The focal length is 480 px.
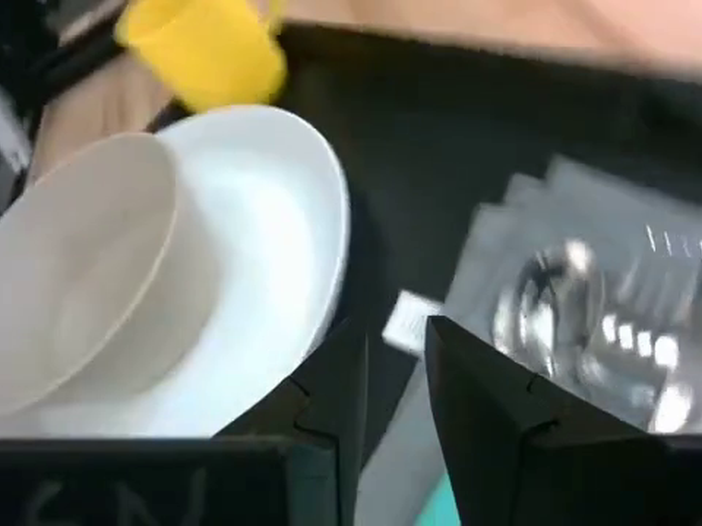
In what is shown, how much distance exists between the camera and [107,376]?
0.226 meters

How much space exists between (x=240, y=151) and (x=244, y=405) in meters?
0.174

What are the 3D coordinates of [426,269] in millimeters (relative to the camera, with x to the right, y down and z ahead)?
(38, 3, 237)

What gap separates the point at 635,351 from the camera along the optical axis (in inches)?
7.64

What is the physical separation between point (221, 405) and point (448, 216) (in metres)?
0.152

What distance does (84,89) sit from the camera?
1.795ft

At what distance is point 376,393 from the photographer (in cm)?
21.7

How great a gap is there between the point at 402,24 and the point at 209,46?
13.9cm

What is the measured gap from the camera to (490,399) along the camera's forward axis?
0.219 feet

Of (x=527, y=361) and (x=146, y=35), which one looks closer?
(x=527, y=361)

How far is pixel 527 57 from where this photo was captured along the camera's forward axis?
25.5cm

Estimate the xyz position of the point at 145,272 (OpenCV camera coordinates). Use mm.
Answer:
(-138, 6, 321)

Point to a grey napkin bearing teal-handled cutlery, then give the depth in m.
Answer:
(613, 322), 0.203 m

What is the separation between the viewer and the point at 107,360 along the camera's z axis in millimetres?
216

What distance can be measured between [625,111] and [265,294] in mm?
210

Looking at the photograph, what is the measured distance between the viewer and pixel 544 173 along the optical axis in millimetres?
238

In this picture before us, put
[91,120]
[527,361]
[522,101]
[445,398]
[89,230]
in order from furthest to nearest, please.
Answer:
[91,120], [89,230], [522,101], [527,361], [445,398]

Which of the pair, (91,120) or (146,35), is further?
(91,120)
